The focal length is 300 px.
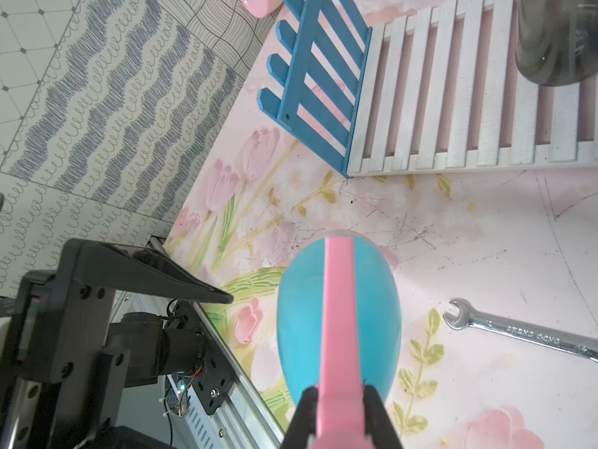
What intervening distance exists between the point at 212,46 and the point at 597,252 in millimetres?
695

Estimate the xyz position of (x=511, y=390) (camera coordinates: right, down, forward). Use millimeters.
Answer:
(190, 138, 240)

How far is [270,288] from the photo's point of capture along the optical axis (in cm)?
45.8

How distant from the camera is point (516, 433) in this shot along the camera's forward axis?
0.755 ft

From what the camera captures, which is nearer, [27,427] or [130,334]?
[27,427]

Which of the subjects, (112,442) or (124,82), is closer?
(112,442)

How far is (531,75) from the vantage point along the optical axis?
26.7 cm

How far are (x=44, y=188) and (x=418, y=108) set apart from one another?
24.82 inches

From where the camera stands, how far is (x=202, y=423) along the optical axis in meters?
0.471

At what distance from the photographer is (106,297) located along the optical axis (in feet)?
0.686

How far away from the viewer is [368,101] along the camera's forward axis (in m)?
0.401

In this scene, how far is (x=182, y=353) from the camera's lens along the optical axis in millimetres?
486

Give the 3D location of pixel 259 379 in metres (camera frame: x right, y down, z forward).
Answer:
(-0.053, 0.204, 0.426)

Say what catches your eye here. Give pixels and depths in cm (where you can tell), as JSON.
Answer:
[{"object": "wrench", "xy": [551, 341], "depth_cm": 22.9}, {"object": "teal bottle", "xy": [297, 333]}]

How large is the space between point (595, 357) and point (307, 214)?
346mm

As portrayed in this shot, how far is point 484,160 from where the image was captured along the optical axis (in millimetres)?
285

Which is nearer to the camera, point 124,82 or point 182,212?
point 124,82

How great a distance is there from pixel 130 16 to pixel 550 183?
66.1cm
